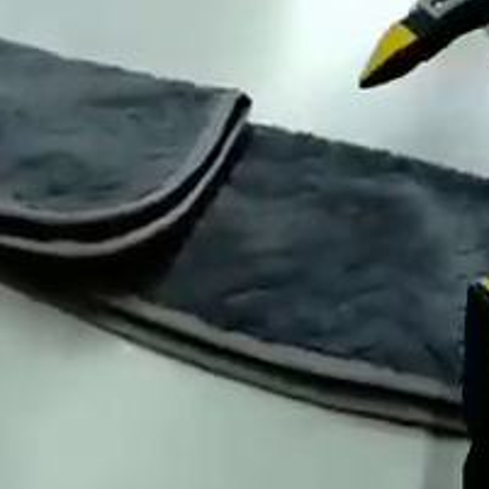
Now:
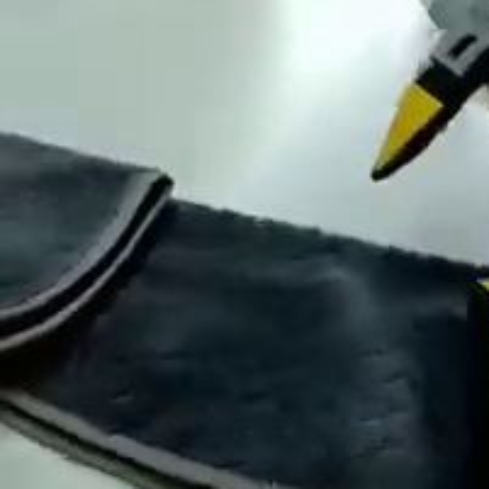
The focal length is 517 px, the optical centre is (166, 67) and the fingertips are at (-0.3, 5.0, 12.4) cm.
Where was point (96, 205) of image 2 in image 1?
[183, 120]
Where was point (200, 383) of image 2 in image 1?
[308, 280]
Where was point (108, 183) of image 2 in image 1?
[190, 102]
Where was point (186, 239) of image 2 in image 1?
[265, 156]
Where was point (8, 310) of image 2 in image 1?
[118, 207]
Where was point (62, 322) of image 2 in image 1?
[173, 221]
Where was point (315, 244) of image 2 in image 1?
[384, 164]
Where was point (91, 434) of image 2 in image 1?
[208, 333]
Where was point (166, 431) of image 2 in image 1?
[282, 327]
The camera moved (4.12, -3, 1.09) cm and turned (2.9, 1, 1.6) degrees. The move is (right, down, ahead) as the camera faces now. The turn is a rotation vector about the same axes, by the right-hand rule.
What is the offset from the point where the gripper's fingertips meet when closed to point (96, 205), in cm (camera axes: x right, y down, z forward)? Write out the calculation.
In image 1: (183, 120)
Lens distortion: small
Corrected for the turn = (183, 120) rotated by (-2.9, -1, -1.6) degrees = (176, 146)
Parallax in x = 176 - 96 = 80 px
Pixels from centre = 176 - 166 = 10 px
Depth = (focal length * move right - pixels from centre * move ahead) / parallax = (517 * 4.12 - 10 * 1.09) / 80 = (2130.04 - 10.9) / 80 = 2119.14 / 80 = 26.5 cm
Right of the camera ~ -3.7 cm
Down from the camera ~ 7.3 cm
From the fingertips = (right, down, depth) - fingertips = (-3.7, 7.3, 26.5) - (-0.3, 5.0, 12.4) = (-3.4, 2.3, 14.1) cm
Between the fingers? no
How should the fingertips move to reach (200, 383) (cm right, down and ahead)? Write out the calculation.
In image 1: (308, 280)
Lens distortion: too large to triangulate
Depth by eye ~ 17.5 cm
Right of the camera ~ 1.3 cm
Down from the camera ~ 12.4 cm
From the fingertips = (right, down, depth) - fingertips = (1.3, 12.4, 17.5) - (-0.3, 5.0, 12.4) = (1.6, 7.4, 5.1) cm
Between the fingers? no
